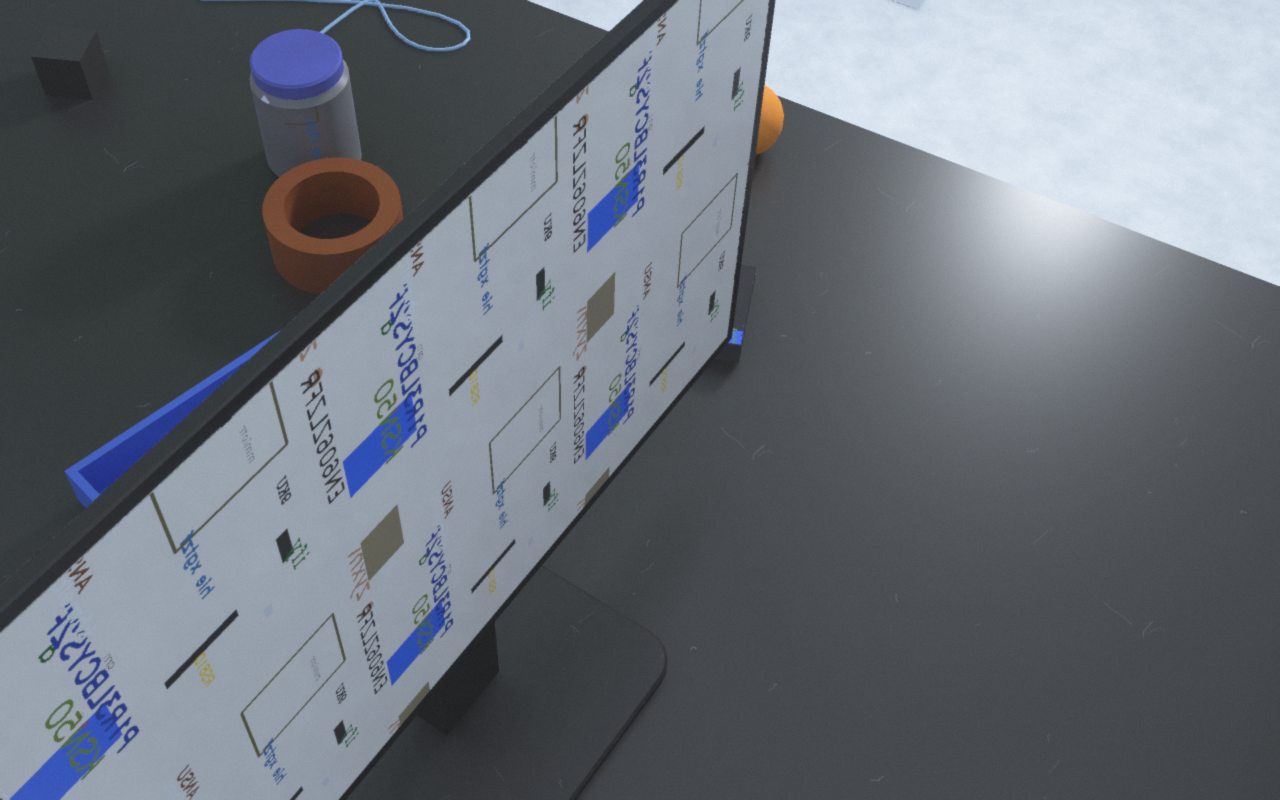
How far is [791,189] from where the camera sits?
1.263 metres

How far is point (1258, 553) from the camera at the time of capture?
1.052 metres

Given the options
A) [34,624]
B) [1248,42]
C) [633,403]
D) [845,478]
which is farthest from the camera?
[1248,42]

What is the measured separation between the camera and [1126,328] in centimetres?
117.9

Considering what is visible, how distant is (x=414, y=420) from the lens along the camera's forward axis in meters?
0.663

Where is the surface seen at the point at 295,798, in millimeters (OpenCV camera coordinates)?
(-176, 204, 749)

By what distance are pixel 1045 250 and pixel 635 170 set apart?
59.4 centimetres

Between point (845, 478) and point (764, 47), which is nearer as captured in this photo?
point (764, 47)

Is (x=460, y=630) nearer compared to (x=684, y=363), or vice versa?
(x=460, y=630)

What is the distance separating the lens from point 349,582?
68.4cm

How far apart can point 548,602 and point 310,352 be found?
0.467 meters

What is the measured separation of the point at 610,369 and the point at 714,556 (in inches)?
9.36

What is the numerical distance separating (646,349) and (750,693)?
25.1cm

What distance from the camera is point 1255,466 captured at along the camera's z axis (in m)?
1.099

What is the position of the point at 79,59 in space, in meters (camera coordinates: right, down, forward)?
(-0.485, -0.295, 1.270)

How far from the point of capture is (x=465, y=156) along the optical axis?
1.274m

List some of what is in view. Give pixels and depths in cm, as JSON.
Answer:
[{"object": "jar", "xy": [303, 100], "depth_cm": 116.4}]

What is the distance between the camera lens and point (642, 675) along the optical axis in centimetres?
96.5
